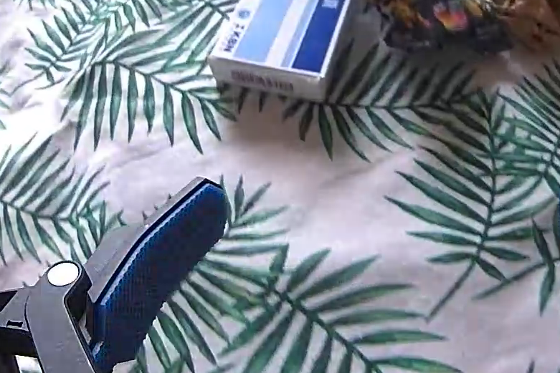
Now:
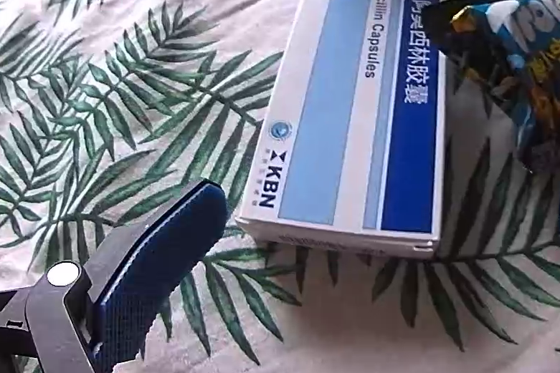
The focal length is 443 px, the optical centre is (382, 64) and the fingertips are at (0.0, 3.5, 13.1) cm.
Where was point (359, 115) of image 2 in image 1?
[292, 11]
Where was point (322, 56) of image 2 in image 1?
out of view
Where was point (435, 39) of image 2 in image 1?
out of view
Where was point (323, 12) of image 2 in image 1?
out of view
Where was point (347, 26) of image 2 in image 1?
out of view
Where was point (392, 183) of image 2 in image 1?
[303, 46]
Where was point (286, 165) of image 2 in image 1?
[243, 32]
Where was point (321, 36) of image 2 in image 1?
out of view
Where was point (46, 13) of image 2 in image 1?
out of view
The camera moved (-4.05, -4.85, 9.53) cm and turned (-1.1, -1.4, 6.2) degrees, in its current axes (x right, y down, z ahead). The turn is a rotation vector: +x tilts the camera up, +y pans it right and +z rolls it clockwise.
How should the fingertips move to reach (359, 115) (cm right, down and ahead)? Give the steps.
Match in image 1: (292, 11)
Lens distortion: small
Corrected for the turn = (292, 11) rotated by (1.1, 1.4, -6.2) degrees = (297, 12)
Shift in y = 12 − 115 = -103 px
Pixels from centre = 12 − 64 = -52 px
Depth = (focal length × move down − pixels from centre × move ahead) ÷ shift = (443 × (-4.85) − (-52) × 9.53) ÷ (-103) = (-2148.55 − (-495.56)) ÷ (-103) = -1652.99 ÷ (-103) = 16.0 cm
Right of the camera = (x − centre x) × depth ÷ focal length = (359 − 382) × 16.0 ÷ 443 = -0.8 cm
Down from the camera = (y − centre y) × depth ÷ focal length = (115 − 64) × 16.0 ÷ 443 = 1.8 cm
Offset = (right, down, depth) − fingertips = (-0.8, 1.8, 16.0) − (0.0, 3.5, 13.1) = (-0.8, -1.7, 2.9) cm
Between the fingers? no
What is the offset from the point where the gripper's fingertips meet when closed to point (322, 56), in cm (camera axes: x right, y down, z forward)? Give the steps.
Match in image 1: out of view, so can't triangulate
Estimated depth ≈ 17.4 cm
Right of the camera = (x − centre x) × depth ÷ focal length = (322 − 382) × 17.4 ÷ 443 = -2.4 cm
Down from the camera = (y − centre y) × depth ÷ focal length = (56 − 64) × 17.4 ÷ 443 = -0.3 cm
Offset = (right, down, depth) − fingertips = (-2.4, -0.3, 17.4) − (0.0, 3.5, 13.1) = (-2.4, -3.8, 4.3) cm
Between the fingers? no
